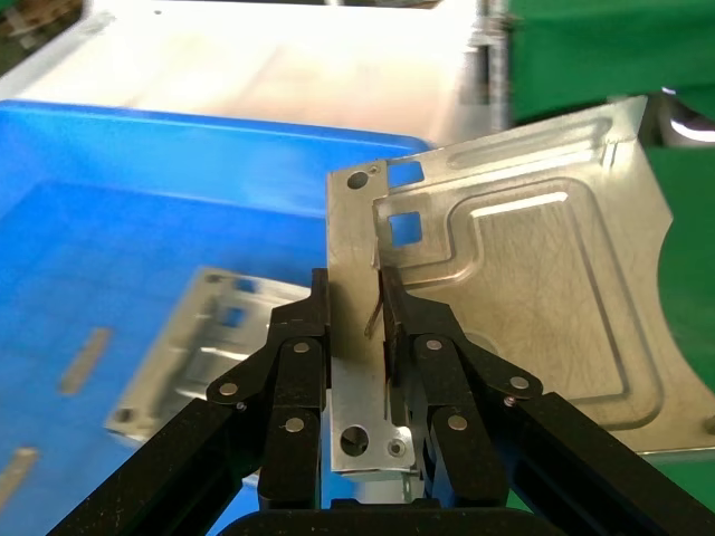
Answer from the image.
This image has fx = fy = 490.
Input: dist the bin at (x=16, y=268) to the spot at pixel (x=3, y=198)? (in centimetres) Just the number.
Output: 8.1
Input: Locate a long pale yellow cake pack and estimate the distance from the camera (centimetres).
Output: not in this picture
